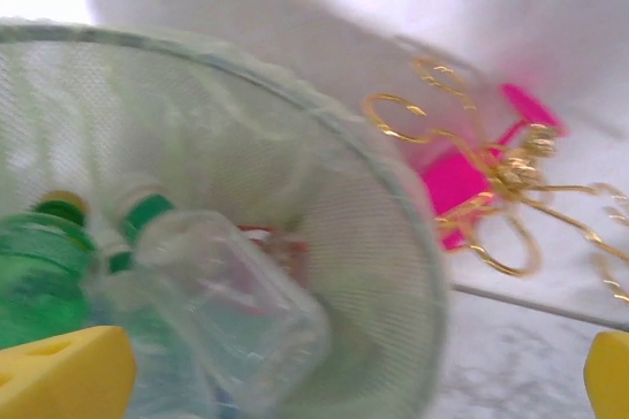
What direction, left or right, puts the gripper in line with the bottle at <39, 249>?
left
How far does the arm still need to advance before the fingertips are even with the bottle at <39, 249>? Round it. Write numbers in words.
eleven centimetres
